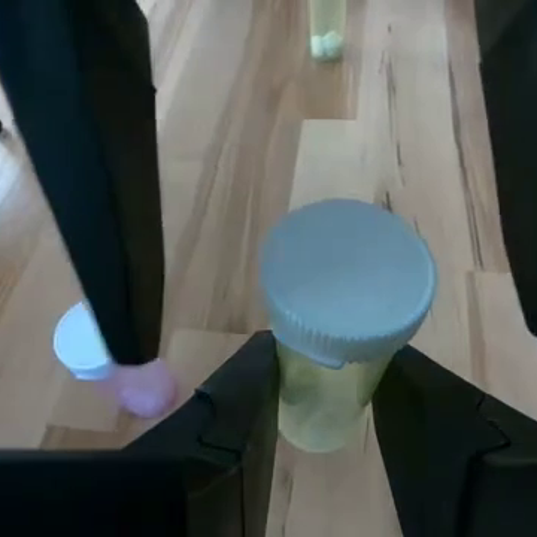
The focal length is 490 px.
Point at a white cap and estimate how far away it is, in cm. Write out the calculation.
Position in the image: (349, 275)
Endpoints: (266, 299), (434, 261)
Size in pixels = sqrt((434 - 266)^2 + (299 - 261)^2) = 172 px
Real size: about 2.6 cm
Depth = focal length * real size / size in pixels = 490 * 2.6 / 172 = 7.4 cm
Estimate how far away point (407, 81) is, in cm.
30.0
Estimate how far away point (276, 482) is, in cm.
18.3
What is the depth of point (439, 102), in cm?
28.8
